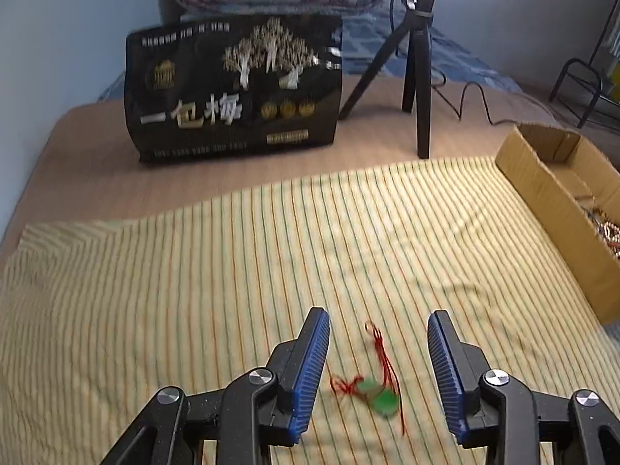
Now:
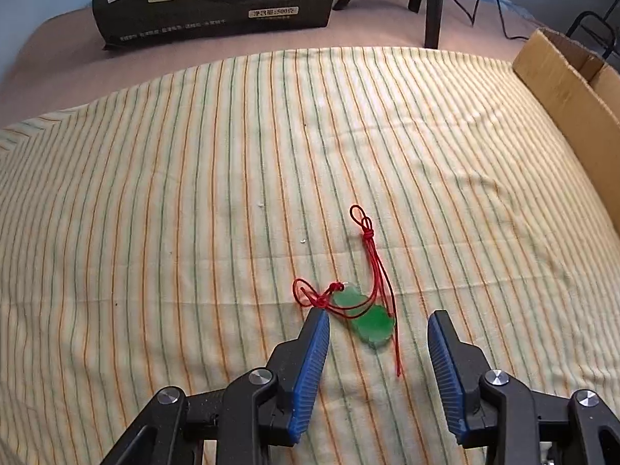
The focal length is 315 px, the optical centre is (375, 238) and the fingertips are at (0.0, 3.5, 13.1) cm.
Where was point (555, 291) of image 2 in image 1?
[525, 365]
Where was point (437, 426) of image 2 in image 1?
out of view
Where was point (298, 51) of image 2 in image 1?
[313, 179]
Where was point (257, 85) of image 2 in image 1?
[283, 216]
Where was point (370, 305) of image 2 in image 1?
[382, 389]
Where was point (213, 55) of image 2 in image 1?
[241, 180]
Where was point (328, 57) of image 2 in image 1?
[337, 184]
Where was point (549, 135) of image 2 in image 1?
[526, 227]
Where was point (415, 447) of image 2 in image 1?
out of view
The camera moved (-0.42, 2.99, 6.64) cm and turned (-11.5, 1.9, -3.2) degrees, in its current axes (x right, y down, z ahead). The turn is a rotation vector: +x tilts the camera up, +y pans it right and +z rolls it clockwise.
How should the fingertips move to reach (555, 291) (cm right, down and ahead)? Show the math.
Same point in image 1: (525, 365)
Lens distortion: large, but it mostly cancels out here
With the camera's turn undone = (525, 365) rotated by (11.5, -1.9, 3.2) degrees = (499, 302)
Disparity in x = 499 - 555 = -56 px
Pixels from centre = 499 - 375 = 124 px
Depth = (focal length * move right - pixels from centre * move ahead) / disparity = (315 * (-0.42) - 124 * 6.64) / (-56) = (-132.3 - 823.36) / (-56) = -955.66 / (-56) = 17.1 cm
Right of the camera: about 11.2 cm
Down from the camera: about 3.3 cm
Offset = (right, down, depth) - fingertips = (11.2, 3.3, 17.1) - (0.0, 3.5, 13.1) = (11.2, -0.2, 4.0) cm
Would the fingertips close on that exact spot? no
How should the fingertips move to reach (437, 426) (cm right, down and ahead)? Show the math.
Same point in image 1: out of view, so can't triangulate
Estimated depth: about 12.2 cm
Right of the camera: about 2.8 cm
Down from the camera: about 8.5 cm
Offset = (right, down, depth) - fingertips = (2.8, 8.5, 12.2) - (0.0, 3.5, 13.1) = (2.8, 5.0, -0.9) cm
Would the fingertips close on that exact spot? no
